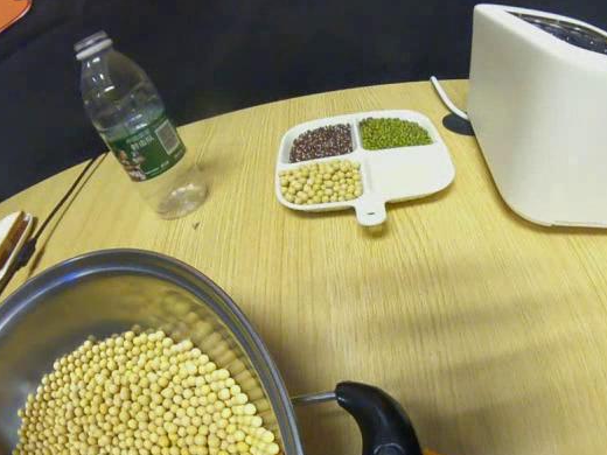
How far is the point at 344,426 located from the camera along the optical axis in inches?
6.69

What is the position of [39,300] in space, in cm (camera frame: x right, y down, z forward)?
(-17.2, 4.2, 19.3)

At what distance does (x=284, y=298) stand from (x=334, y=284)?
3.5 centimetres

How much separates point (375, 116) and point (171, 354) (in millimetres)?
305

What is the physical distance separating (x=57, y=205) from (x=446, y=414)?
55.6 centimetres

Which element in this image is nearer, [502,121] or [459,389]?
[459,389]

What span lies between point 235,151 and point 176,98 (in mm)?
226

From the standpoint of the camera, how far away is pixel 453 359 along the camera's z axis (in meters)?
0.182

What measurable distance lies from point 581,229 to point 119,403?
1.144 feet

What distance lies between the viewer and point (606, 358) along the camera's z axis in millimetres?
151

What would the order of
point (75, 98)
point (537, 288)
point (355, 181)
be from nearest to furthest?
point (537, 288)
point (355, 181)
point (75, 98)

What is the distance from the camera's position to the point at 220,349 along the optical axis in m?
0.184

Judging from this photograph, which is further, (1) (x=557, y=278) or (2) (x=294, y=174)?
(2) (x=294, y=174)

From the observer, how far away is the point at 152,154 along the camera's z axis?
0.308 meters

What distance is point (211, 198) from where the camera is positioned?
35.1 centimetres

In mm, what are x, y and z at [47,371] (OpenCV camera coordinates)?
(-192, 104, 207)

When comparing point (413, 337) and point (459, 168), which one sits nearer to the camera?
point (413, 337)

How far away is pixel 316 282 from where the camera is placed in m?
0.247

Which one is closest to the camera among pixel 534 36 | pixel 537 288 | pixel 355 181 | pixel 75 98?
pixel 534 36

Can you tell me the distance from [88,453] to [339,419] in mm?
163

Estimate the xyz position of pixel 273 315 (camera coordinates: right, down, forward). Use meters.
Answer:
(-0.020, 0.064, 0.236)

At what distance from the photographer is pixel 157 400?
18.6 cm

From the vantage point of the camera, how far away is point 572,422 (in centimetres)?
13.2
